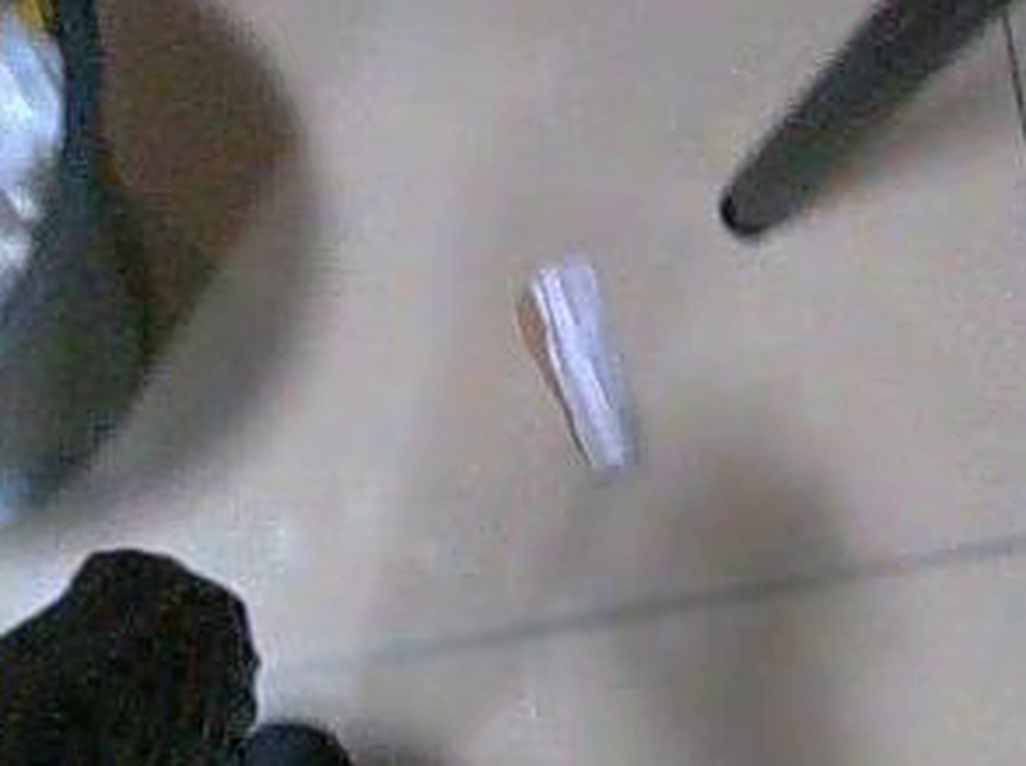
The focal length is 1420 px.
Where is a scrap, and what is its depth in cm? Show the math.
Location: (579, 358)
Edge pixels: (550, 268), (601, 468)
Size in the image = √((601 - 550)² + (468 - 268)²) = 206 px
Physical size ≈ 9.1 cm
Distance from the camera = focal length × physical size / size in the image = 1420 × 9.1 / 206 = 62.7 cm
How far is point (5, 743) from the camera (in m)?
0.072
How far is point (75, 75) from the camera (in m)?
0.384
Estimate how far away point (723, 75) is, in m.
0.648
